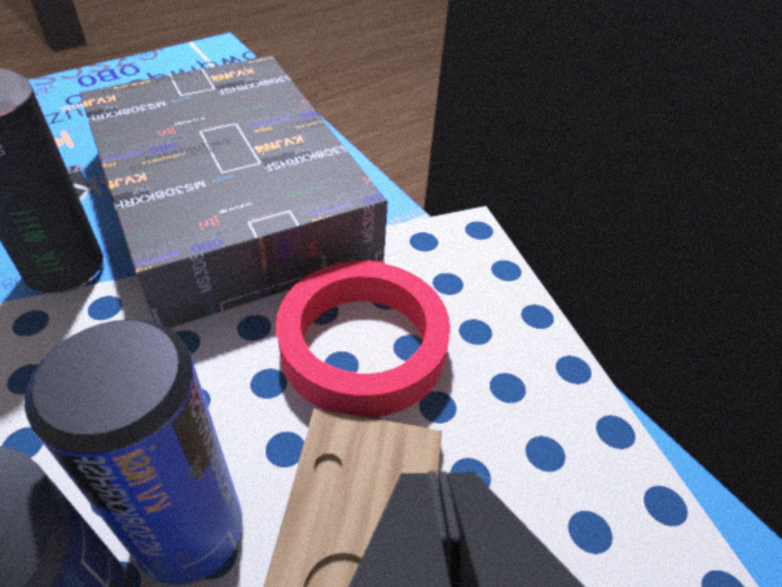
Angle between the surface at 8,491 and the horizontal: 52°
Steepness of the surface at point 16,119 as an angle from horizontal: 90°
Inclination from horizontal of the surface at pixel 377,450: 0°
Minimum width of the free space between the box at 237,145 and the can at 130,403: 107 millimeters
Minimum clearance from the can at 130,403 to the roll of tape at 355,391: 66 millimeters
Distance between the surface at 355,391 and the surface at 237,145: 210 millimeters
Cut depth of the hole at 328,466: 3 millimeters
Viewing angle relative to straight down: 43°
